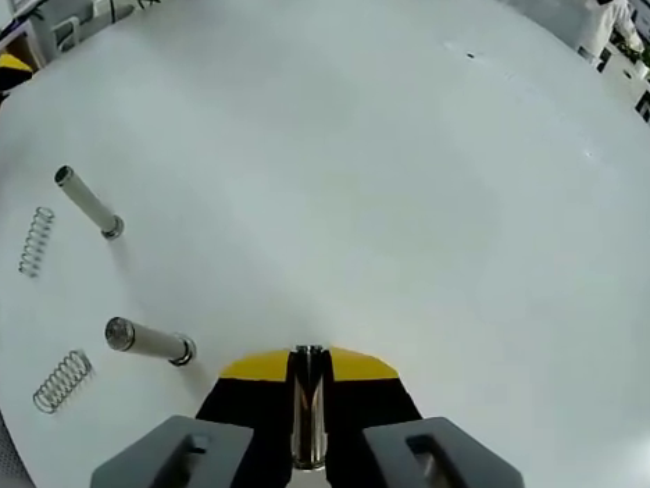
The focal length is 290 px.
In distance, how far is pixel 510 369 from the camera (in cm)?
13.1

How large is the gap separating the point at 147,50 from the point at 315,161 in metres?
0.28

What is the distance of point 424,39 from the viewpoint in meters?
0.29

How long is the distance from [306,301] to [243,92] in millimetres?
174

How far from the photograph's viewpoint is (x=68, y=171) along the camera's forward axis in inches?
3.89

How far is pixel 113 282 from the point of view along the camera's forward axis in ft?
0.44

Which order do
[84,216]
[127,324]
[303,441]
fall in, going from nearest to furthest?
[127,324] → [303,441] → [84,216]

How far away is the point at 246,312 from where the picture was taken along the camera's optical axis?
0.14 metres

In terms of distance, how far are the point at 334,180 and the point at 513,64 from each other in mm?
366

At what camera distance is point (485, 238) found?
0.17 metres

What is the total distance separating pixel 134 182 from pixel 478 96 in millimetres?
311

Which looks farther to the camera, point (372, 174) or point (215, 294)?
point (372, 174)

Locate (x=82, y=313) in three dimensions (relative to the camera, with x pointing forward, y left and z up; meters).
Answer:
(0.124, 0.138, -0.044)

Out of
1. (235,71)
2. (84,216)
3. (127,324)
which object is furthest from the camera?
(235,71)

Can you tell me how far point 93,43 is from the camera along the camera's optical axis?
278 mm

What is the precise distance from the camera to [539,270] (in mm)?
159

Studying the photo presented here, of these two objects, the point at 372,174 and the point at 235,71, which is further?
the point at 235,71

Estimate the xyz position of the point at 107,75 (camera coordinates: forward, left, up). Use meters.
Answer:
(0.227, 0.246, 0.190)

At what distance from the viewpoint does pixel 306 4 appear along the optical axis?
0.32 m

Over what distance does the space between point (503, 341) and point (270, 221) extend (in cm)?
15.0

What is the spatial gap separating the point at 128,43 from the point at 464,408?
20.08 inches

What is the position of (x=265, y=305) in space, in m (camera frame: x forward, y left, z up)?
(0.140, 0.028, -0.030)
